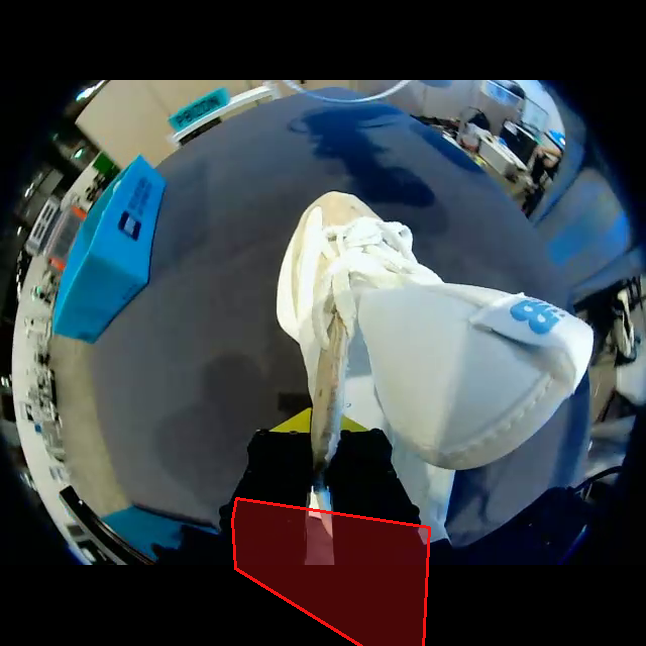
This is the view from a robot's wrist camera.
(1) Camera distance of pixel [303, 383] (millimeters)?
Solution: 201 mm
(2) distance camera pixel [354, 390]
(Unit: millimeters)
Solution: 167 mm
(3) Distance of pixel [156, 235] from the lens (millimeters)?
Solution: 306 mm
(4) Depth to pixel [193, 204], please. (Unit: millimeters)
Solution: 302 mm
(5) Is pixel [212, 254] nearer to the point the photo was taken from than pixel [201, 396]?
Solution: No
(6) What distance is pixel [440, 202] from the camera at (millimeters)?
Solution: 220 mm
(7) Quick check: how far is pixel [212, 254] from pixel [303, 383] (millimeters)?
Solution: 214 mm
